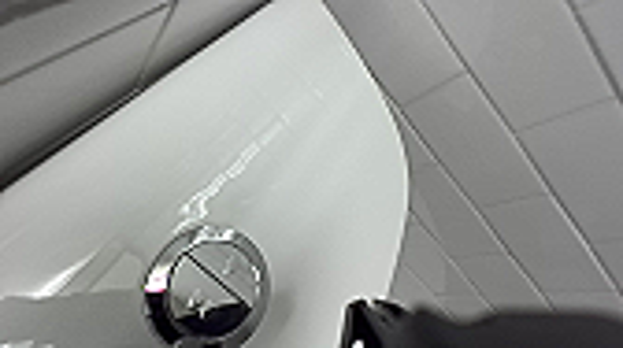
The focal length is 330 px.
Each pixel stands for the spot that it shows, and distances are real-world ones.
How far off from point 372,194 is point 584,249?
0.886 feet

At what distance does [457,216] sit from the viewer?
1.344 feet

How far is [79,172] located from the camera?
0.479 ft

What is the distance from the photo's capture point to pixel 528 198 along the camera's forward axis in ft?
1.140

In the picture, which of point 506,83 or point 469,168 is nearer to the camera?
point 506,83

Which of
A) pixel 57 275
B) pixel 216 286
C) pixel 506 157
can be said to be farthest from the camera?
pixel 506 157

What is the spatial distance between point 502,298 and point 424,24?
37.6 cm

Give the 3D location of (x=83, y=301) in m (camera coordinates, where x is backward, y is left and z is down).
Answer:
(-0.133, 0.090, 0.048)

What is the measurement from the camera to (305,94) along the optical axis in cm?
24.5

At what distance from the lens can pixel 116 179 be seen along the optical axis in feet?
0.506

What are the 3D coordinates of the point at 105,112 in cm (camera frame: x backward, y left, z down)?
(-16.9, 10.3, -3.6)

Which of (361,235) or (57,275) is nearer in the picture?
(57,275)

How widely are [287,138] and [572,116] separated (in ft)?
0.819

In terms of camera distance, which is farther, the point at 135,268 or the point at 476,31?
the point at 476,31

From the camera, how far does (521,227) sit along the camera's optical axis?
0.373 m

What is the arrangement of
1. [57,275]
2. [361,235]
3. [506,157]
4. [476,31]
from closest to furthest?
[57,275] → [361,235] → [476,31] → [506,157]

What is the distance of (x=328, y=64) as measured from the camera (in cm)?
27.1

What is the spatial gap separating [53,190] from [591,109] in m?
0.373

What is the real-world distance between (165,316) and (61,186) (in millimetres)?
71

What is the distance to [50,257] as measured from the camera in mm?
132

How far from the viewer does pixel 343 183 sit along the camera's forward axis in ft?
0.779

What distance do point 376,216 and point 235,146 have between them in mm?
117

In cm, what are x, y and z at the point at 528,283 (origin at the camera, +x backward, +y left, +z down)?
(-41.5, -27.8, 12.6)
